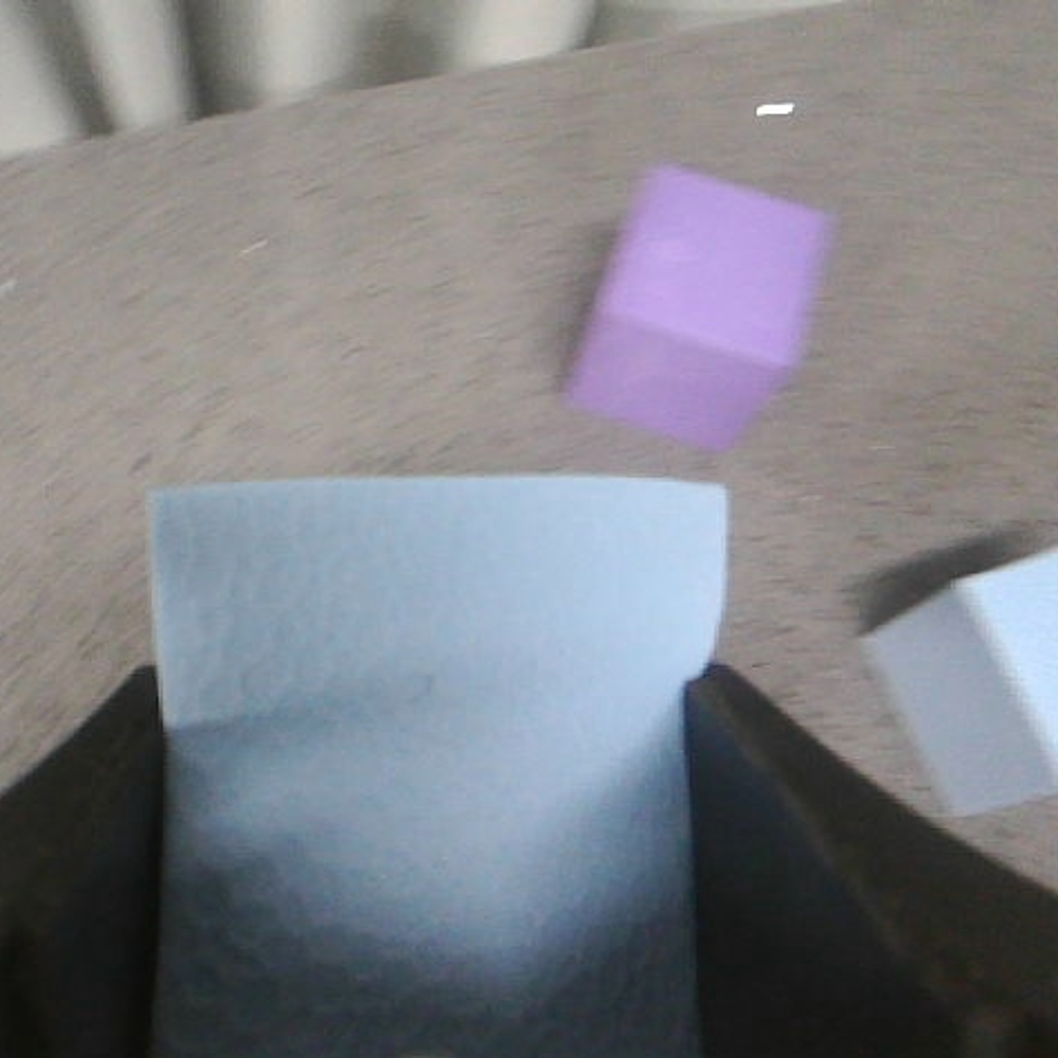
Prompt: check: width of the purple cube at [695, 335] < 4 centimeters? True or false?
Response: false

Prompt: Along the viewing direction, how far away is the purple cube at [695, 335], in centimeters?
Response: roughly 32.7 centimeters

